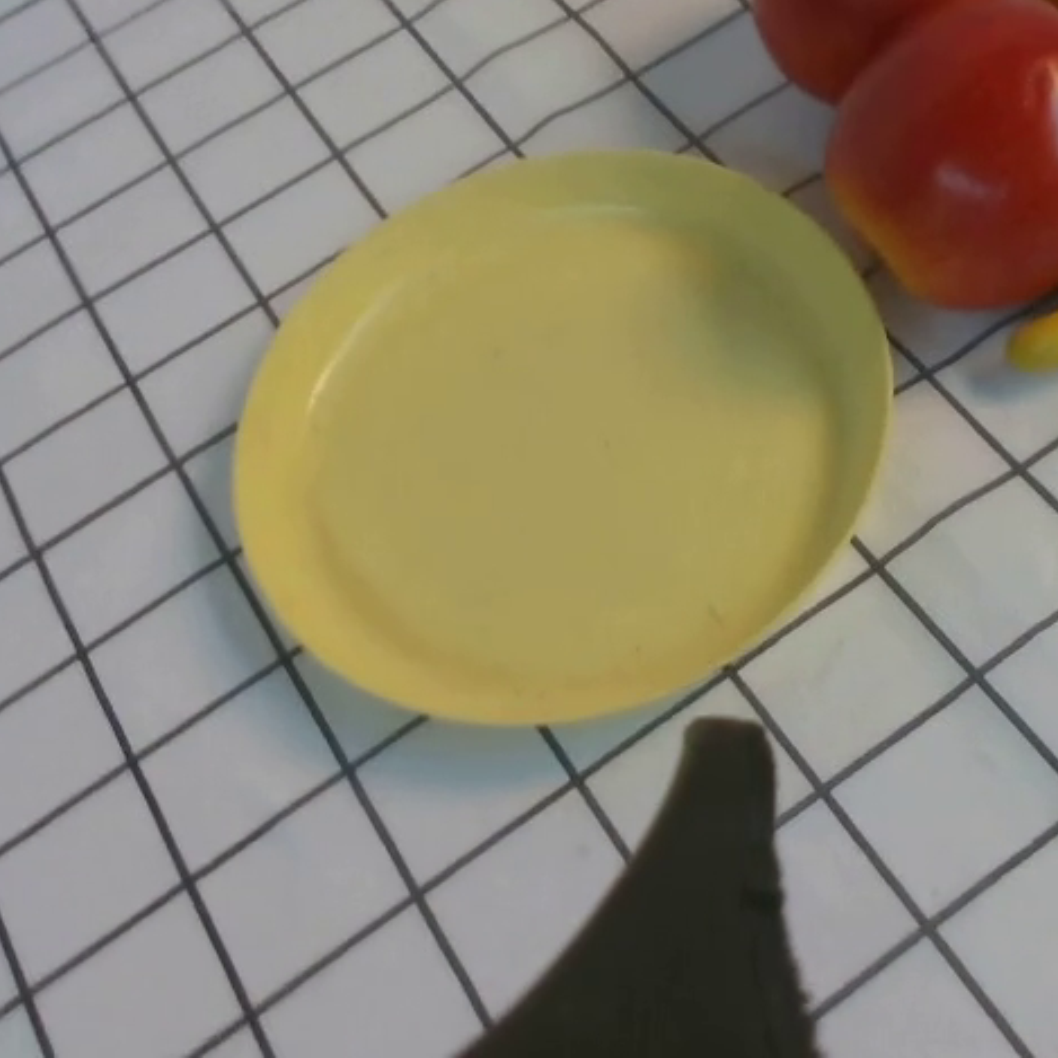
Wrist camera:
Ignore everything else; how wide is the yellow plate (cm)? 18.5
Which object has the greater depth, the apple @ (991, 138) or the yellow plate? yellow plate
